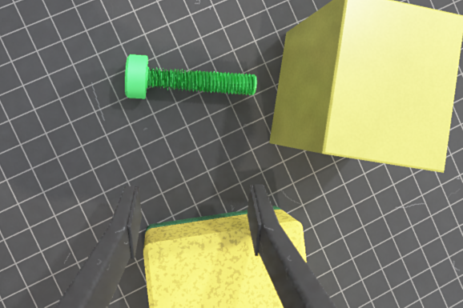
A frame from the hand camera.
How big is the gap between the gripper tips and the bolt at (187,80)? No need to be exact. -> About 5 centimeters
How big is the gap between the gripper tips and the block at (370,82)? No need to be exact. -> About 8 centimeters
How big is the gap between the gripper tips and the point at (425,276)? No need to be exact. -> About 13 centimeters
